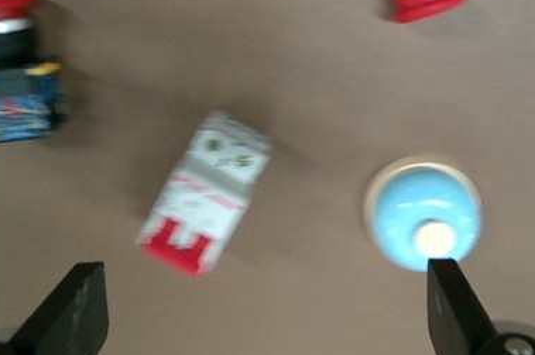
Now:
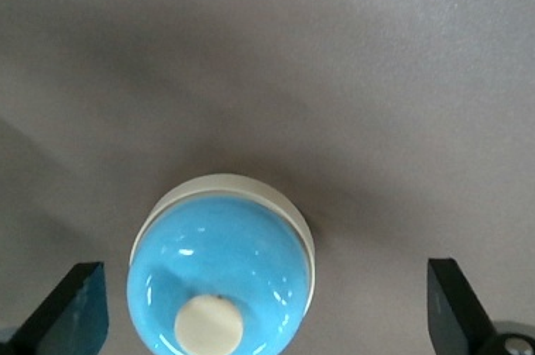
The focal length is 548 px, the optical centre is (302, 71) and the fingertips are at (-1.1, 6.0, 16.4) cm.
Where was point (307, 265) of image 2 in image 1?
[473, 201]
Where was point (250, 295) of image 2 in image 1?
[452, 219]
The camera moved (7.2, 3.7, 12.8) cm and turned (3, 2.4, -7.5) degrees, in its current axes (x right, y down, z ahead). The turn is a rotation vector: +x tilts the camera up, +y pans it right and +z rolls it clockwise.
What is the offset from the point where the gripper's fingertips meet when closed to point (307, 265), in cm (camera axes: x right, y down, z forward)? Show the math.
In image 1: (473, 201)
Lens distortion: small
With the camera's turn undone = (473, 201) rotated by (-3, -2.4, 7.5) degrees = (430, 250)
Shift in x = 430 - 307 = 123 px
Pixels from centre = 430 - 302 = 128 px
Depth = (focal length · move right - pixels from centre · move ahead) / shift = (548 · 7.2 - 128 · 12.8) / 123 = (3945.6 - 1638.4) / 123 = 2307.2 / 123 = 18.8 cm
Right of the camera = (x - centre x) · depth / focal length = (307 - 302) · 18.8 / 548 = 0.2 cm
Down from the camera = (y - centre y) · depth / focal length = (265 - 71) · 18.8 / 548 = 6.7 cm
Offset = (right, down, depth) - fingertips = (0.2, 6.7, 18.8) - (-1.1, 6.0, 16.4) = (1.3, 0.7, 2.4) cm
Would closing now pinch that exact spot? no
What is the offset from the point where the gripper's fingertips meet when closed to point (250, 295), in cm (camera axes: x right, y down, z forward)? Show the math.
In image 1: (452, 219)
Lens distortion: small
With the camera's turn undone = (452, 219) rotated by (-3, -2.4, 7.5) degrees = (407, 266)
Shift in x = 407 - 250 = 157 px
Pixels from centre = 407 - 302 = 105 px
Depth = (focal length · move right - pixels from centre · move ahead) / shift = (548 · 7.2 - 105 · 12.8) / 157 = (3945.6 - 1344) / 157 = 2601.6 / 157 = 16.6 cm
Right of the camera = (x - centre x) · depth / focal length = (250 - 302) · 16.6 / 548 = -1.6 cm
Down from the camera = (y - centre y) · depth / focal length = (295 - 71) · 16.6 / 548 = 6.8 cm
Offset = (right, down, depth) - fingertips = (-1.6, 6.8, 16.6) - (-1.1, 6.0, 16.4) = (-0.5, 0.8, 0.2) cm
Would closing now pinch that exact spot? yes
